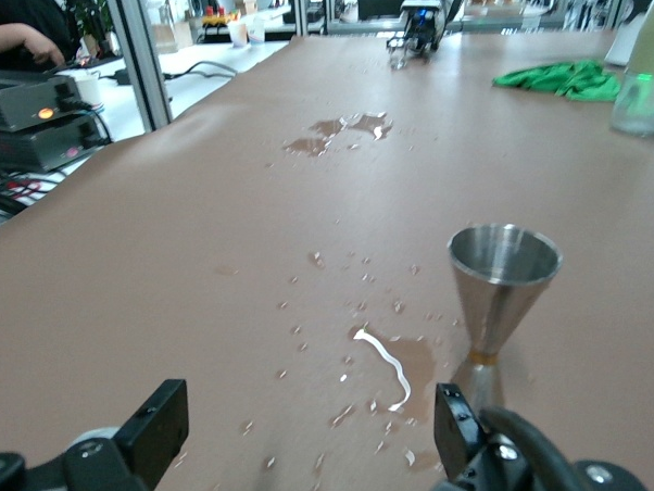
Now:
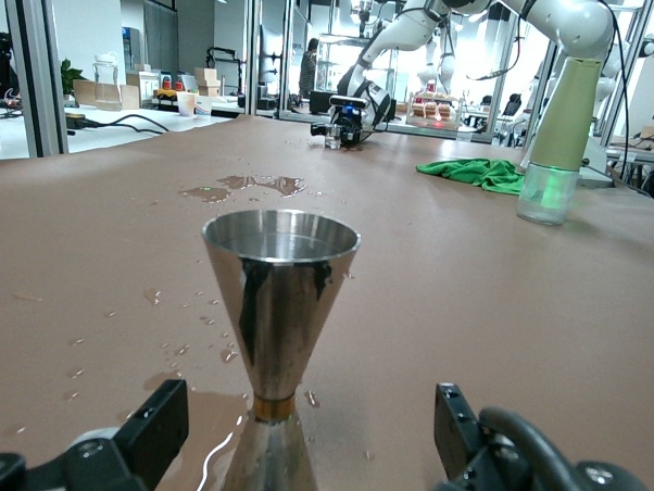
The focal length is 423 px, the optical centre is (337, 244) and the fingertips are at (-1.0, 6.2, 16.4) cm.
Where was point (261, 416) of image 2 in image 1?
[476, 363]
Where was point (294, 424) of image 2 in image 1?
[499, 366]
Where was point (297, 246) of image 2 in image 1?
[506, 253]
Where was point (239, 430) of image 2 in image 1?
[447, 367]
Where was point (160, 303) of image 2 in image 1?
[325, 266]
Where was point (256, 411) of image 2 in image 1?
[472, 359]
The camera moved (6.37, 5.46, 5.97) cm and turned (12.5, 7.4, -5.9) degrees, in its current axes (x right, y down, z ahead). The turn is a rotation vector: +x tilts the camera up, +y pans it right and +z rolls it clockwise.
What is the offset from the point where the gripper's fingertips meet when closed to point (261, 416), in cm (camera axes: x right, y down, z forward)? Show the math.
Match in image 1: (476, 363)
Lens distortion: small
Corrected for the turn = (476, 363) rotated by (-12.5, -7.4, 5.9) degrees = (409, 477)
Shift in x = 409 - 261 = 148 px
Pixels from centre = 409 - 337 = 72 px
Depth = (focal length · move right - pixels from centre · move ahead) / shift = (423 · 6.37 - 72 · 5.97) / 148 = (2694.51 - 429.84) / 148 = 2264.67 / 148 = 15.3 cm
Right of the camera = (x - centre x) · depth / focal length = (261 - 337) · 15.3 / 423 = -2.7 cm
Down from the camera = (y - centre y) · depth / focal length = (416 - 244) · 15.3 / 423 = 6.2 cm
Offset = (right, down, depth) - fingertips = (-2.7, 6.2, 15.3) - (-1.0, 6.2, 16.4) = (-1.7, 0.0, -1.1) cm
Between the fingers? yes
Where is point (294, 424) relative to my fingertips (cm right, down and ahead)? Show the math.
Match in image 1: (499, 366)
Lens distortion: small
Corrected for the turn = (499, 366) rotated by (-12.5, -7.4, 5.9) degrees = (432, 482)
Shift in x = 432 - 294 = 138 px
Pixels from centre = 432 - 337 = 95 px
Depth = (focal length · move right - pixels from centre · move ahead) / shift = (423 · 6.37 - 95 · 5.97) / 138 = (2694.51 - 567.15) / 138 = 2127.36 / 138 = 15.4 cm
Right of the camera = (x - centre x) · depth / focal length = (294 - 337) · 15.4 / 423 = -1.6 cm
Down from the camera = (y - centre y) · depth / focal length = (424 - 244) · 15.4 / 423 = 6.6 cm
Offset = (right, down, depth) - fingertips = (-1.6, 6.6, 15.4) - (-1.0, 6.2, 16.4) = (-0.6, 0.4, -1.0) cm
Between the fingers? yes
